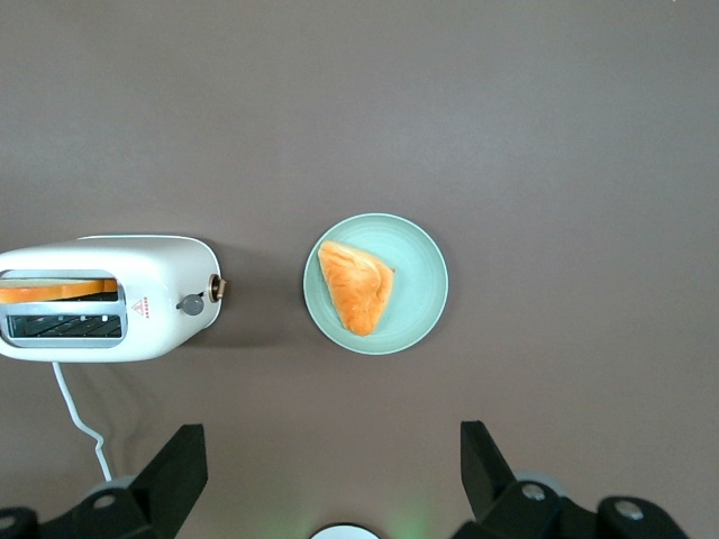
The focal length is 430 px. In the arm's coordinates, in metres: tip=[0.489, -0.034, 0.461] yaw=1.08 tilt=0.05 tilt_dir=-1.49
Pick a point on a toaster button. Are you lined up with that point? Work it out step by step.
Toaster button: pixel (192, 303)
Going straight down, the gripper lands at: (371, 261)
Error right in the image ≈ -0.198 m
Error up in the image ≈ -0.030 m
Image right, in the arm's axes = (cos(yaw), sin(yaw)) = (cos(1.08), sin(1.08)) = (0.471, 0.882)
Image up, in the arm's axes = (-sin(yaw), cos(yaw)) = (-0.882, 0.471)
Move = error right · image right + error up · image up = -0.198 · (0.471, 0.882) + (-0.030) · (-0.882, 0.471) = (-0.067, -0.189) m
Goal = tip + move = (0.489, -0.034) + (-0.067, -0.189) = (0.422, -0.223) m
Distance to move = √((-0.067)² + (-0.189)²) = 0.201 m
Lined up (within 0.02 m)? 0.201 ≥ 0.02, so no
